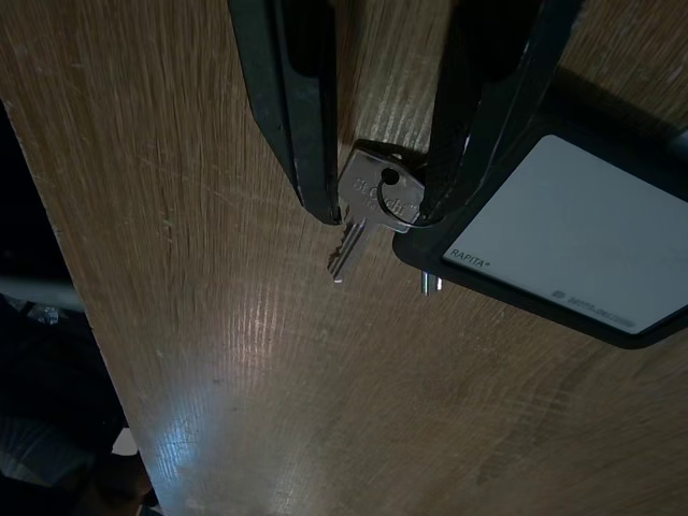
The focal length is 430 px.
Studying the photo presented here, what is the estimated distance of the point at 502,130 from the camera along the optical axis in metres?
0.075

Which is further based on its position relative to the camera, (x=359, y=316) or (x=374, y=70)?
(x=359, y=316)

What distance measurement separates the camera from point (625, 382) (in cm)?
18.2

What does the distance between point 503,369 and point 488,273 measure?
6.8cm

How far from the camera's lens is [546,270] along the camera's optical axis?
137 millimetres

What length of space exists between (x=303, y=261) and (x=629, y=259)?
0.105 meters

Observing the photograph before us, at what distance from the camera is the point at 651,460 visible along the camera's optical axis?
229 millimetres

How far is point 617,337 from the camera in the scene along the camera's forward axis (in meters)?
0.155

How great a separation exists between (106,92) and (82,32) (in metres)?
0.016

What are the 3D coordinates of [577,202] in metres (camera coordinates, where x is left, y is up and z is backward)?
(-0.066, 0.018, -0.119)

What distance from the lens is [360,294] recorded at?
0.544 feet

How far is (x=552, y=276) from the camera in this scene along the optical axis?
138 millimetres

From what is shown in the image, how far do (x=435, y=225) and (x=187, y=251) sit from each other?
9.3 cm

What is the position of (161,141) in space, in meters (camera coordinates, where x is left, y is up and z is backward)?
(0.055, 0.038, -0.131)

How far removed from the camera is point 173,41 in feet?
0.358

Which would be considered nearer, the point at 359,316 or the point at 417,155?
the point at 417,155

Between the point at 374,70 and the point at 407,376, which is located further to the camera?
the point at 407,376

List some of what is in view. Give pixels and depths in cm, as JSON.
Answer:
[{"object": "single silver key", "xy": [366, 211], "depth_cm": 13.3}]
